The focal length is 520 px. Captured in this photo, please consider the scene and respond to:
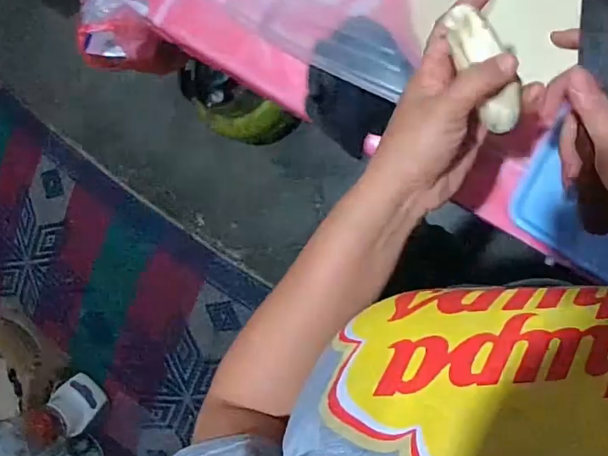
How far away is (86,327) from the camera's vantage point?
155.7 centimetres

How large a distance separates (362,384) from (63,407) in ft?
5.161

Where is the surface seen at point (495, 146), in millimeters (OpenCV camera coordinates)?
(190, -81, 491)

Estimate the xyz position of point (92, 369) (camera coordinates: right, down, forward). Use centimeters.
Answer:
(-69.1, 45.9, 153.9)

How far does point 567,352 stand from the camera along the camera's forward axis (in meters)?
0.219

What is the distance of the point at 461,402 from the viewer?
21.1cm

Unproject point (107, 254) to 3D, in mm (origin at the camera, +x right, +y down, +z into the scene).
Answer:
(-603, 91, 1511)

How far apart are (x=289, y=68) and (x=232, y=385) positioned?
1.108 ft

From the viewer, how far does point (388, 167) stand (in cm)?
29.7

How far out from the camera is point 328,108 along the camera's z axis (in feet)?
1.703

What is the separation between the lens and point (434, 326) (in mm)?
253

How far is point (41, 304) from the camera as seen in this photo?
1.605 m

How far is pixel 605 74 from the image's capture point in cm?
24.7

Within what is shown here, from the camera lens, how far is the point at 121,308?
1516mm
